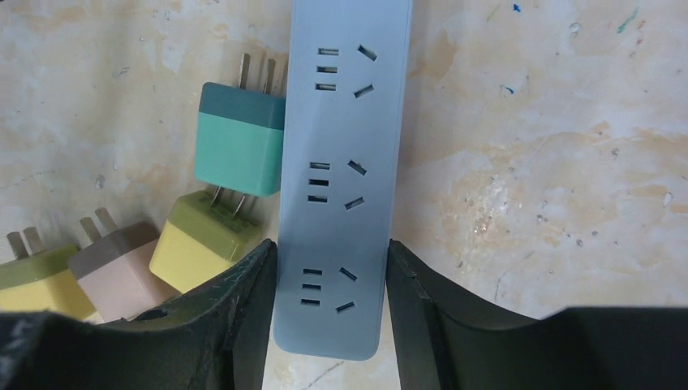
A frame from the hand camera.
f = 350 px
Seen from the camera, the teal plug at [242, 138] lies at a depth of 15cm.
The depth at the light blue power strip at [337, 179] is 13cm.
From where the picture was taken, the spot at [269, 111] is about 15cm away.
The vector from the light blue power strip at [337, 179] to the spot at [269, 111] has a length of 5cm.
Seen from the camera, the spot at [597, 49] lies at a depth of 15cm.
In this photo, of the spot at [283, 292] and the spot at [207, 114], the more distant one is the spot at [207, 114].
